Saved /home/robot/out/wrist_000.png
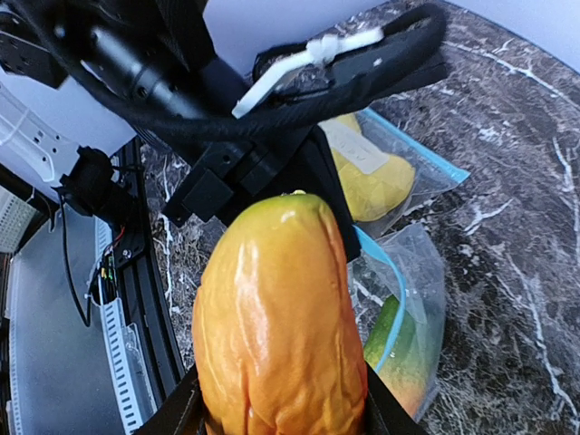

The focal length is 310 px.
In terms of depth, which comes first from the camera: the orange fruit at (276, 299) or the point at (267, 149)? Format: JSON {"estimate": "orange fruit at (276, 299)"}
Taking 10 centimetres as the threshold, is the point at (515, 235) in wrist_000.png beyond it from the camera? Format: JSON {"estimate": true}
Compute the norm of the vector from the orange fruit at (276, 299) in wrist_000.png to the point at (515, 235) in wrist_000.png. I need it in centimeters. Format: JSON {"estimate_cm": 31.0}
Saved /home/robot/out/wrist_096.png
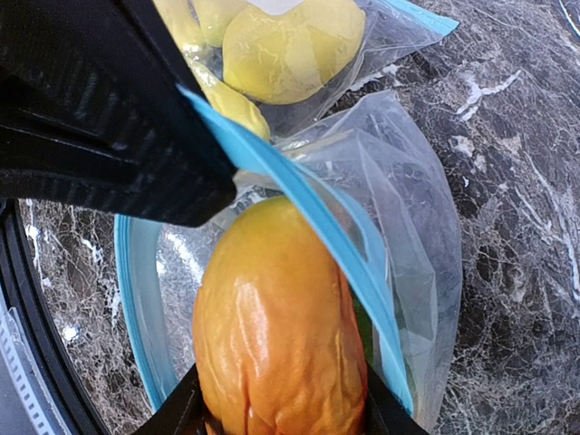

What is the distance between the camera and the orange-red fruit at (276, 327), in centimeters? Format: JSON {"estimate_cm": 5.6}
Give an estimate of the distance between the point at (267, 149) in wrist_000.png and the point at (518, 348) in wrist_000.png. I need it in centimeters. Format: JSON {"estimate_cm": 27.8}
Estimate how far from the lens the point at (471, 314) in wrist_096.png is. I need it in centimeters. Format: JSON {"estimate_cm": 14.4}
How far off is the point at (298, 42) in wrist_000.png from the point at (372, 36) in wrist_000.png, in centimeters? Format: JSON {"estimate_cm": 54.7}
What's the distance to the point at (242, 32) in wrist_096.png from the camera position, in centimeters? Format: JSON {"estimate_cm": 14.1}
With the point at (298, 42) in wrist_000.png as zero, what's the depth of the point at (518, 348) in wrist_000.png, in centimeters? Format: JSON {"estimate_cm": -35.9}
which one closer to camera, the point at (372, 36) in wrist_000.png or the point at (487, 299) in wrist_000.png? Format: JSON {"estimate": "point at (372, 36) in wrist_000.png"}
